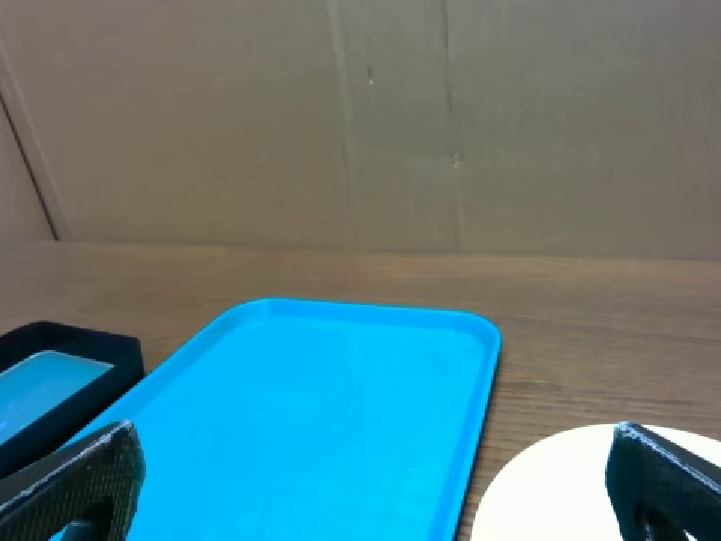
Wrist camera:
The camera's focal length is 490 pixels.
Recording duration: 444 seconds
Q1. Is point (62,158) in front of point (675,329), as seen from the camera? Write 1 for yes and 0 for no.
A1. 0

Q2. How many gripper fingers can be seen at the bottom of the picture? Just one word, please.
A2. Two

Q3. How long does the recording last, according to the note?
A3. 444 seconds

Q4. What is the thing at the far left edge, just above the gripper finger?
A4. It is a black-rimmed, box-like object with a light blue inside.

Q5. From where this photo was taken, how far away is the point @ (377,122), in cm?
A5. 60.9 cm

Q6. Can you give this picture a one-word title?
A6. Tray

